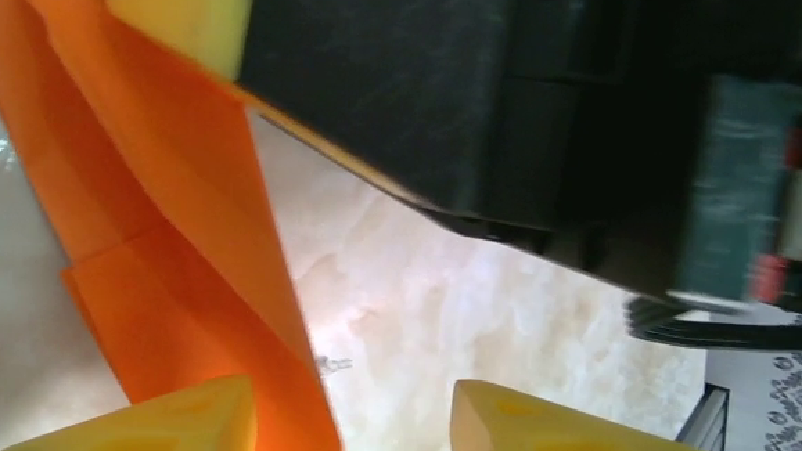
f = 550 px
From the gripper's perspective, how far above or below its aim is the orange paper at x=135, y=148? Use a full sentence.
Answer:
In the end effector frame, the vertical misalignment between the approach axis and the orange paper is 37 mm up.
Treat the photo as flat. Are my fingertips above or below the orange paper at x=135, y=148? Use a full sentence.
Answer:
In the photo, the fingertips are below the orange paper at x=135, y=148.
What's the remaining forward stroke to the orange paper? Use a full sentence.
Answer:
The along-axis distance from the fingertips to the orange paper works out to 26 mm.
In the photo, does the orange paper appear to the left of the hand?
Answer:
yep
